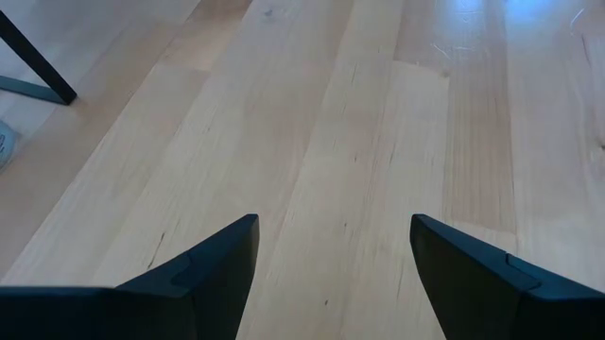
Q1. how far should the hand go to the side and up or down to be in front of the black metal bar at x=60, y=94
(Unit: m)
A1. 0.185 m to the left / 0.034 m up

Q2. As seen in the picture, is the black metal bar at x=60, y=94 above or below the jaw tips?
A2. above

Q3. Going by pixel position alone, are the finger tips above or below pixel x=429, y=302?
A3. above

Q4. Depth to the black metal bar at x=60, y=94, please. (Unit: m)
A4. 0.215 m

